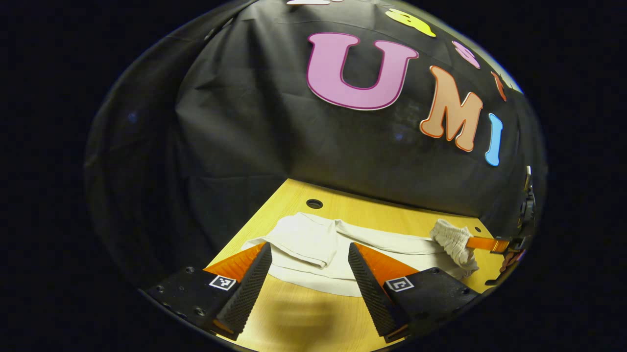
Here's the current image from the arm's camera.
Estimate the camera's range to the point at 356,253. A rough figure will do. Approximately 5 inches.
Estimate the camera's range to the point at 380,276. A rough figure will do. Approximately 3 inches.
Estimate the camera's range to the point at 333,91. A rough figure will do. Approximately 15 inches.
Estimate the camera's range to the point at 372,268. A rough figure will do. Approximately 4 inches.
